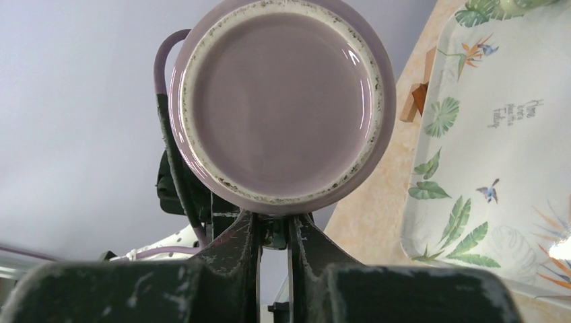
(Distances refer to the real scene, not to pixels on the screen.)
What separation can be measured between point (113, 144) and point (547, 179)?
74.9 cm

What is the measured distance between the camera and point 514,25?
41.0cm

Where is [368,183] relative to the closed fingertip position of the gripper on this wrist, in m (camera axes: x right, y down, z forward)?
(0.184, 0.023, 0.482)

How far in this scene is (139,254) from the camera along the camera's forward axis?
39.0cm

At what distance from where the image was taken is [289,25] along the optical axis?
0.312ft

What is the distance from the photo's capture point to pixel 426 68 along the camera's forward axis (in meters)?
0.554

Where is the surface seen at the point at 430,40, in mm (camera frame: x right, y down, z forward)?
(295, -250, 588)

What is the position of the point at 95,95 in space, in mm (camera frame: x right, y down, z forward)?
(-402, -143, 609)

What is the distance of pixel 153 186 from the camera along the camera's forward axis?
0.687 meters

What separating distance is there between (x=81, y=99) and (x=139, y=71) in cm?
13.6

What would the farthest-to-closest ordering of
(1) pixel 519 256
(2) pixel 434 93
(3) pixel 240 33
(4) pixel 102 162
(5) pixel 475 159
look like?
(4) pixel 102 162, (2) pixel 434 93, (5) pixel 475 159, (1) pixel 519 256, (3) pixel 240 33

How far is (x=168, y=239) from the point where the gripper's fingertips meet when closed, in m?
0.282

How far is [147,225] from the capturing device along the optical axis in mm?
721

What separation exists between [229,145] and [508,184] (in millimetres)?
378

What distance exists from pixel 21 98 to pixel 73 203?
0.807ft

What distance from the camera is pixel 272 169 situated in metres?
0.104

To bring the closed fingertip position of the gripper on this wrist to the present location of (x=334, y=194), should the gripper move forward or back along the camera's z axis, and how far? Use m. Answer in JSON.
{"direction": "back", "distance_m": 0.043}

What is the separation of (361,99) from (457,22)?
0.563 metres

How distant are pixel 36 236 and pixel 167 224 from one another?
0.300m

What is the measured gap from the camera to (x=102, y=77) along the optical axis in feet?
1.969

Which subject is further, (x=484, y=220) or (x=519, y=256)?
(x=484, y=220)

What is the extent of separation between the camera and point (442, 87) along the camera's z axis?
504 mm

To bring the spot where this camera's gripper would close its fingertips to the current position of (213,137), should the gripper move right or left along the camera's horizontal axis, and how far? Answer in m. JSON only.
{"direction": "left", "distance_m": 0.021}

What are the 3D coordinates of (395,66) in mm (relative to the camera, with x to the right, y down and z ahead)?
(264, -234, 696)

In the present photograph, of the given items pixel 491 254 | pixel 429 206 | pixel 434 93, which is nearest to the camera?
pixel 491 254

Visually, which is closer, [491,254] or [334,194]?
[334,194]
